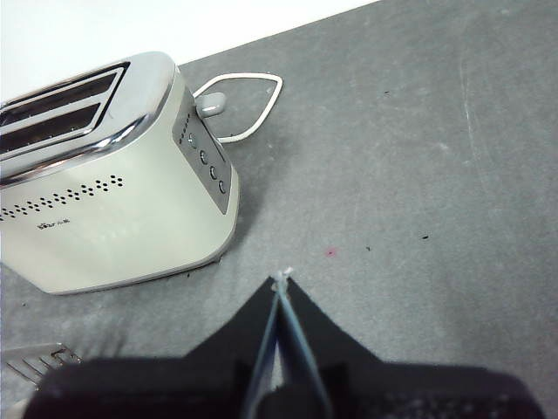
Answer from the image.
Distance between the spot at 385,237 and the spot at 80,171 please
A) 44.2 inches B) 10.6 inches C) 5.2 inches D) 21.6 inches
B
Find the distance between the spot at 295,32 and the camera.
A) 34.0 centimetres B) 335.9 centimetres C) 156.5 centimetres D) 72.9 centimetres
D
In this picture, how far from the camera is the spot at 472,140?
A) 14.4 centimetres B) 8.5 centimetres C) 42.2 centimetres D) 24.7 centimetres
C
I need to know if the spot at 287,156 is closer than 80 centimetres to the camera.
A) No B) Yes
B
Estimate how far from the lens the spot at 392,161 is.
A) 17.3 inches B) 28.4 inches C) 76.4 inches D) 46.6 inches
A
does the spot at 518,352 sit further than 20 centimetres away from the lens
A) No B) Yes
B
